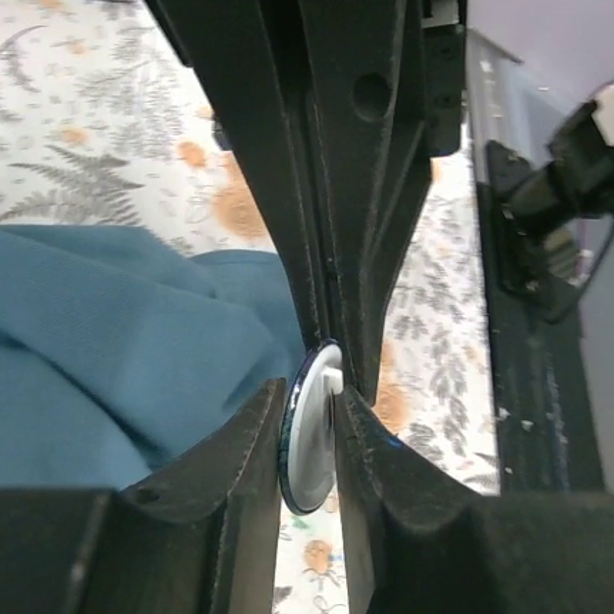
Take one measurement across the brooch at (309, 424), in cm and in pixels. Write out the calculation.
Real size ≈ 3.9 cm
Edge pixels: (301, 515), (317, 347)
Size in pixels = sqrt((317 - 301)^2 + (515 - 347)^2) = 169 px
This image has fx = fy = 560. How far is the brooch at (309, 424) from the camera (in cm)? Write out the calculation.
Distance = focal length * real size / size in pixels = 560 * 3.9 / 169 = 12.9 cm
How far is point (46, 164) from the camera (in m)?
0.341
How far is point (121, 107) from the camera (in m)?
0.386
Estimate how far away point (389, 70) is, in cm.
11.0
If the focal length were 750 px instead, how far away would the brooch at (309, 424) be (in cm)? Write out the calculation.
Distance = focal length * real size / size in pixels = 750 * 3.9 / 169 = 17.3 cm
